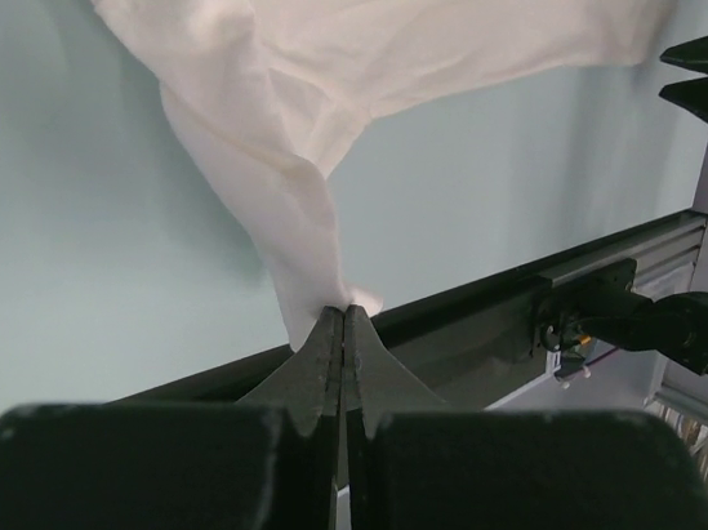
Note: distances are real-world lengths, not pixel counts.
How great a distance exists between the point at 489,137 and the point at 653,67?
0.869 feet

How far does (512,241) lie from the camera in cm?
48.2

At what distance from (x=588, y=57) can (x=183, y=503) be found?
1.746 ft

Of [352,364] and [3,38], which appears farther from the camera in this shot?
[3,38]

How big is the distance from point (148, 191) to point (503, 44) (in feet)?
0.958

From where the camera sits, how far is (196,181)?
281 mm

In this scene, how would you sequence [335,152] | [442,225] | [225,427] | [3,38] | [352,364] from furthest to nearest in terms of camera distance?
[442,225], [335,152], [3,38], [352,364], [225,427]

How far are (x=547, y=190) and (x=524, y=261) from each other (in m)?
0.072

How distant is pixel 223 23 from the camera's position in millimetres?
227

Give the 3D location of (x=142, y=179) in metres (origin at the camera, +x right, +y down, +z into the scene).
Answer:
(-0.112, -0.045, 0.263)

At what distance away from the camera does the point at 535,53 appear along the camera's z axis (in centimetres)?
42.0

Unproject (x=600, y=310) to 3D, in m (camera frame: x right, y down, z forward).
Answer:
(0.266, 0.048, 0.553)

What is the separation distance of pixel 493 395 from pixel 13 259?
0.452 meters

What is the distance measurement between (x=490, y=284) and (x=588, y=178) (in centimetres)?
16.2

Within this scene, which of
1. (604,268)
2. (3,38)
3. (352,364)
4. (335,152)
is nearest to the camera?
(352,364)

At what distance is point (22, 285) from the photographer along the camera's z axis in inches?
9.64

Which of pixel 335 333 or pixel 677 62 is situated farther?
pixel 677 62

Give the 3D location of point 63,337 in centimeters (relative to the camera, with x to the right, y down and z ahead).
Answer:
(-15.4, 3.8, 26.4)

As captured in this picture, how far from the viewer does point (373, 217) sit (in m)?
0.369

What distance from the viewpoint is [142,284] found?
28.0 centimetres

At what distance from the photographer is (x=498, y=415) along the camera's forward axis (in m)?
0.035

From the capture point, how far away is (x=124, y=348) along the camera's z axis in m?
0.286
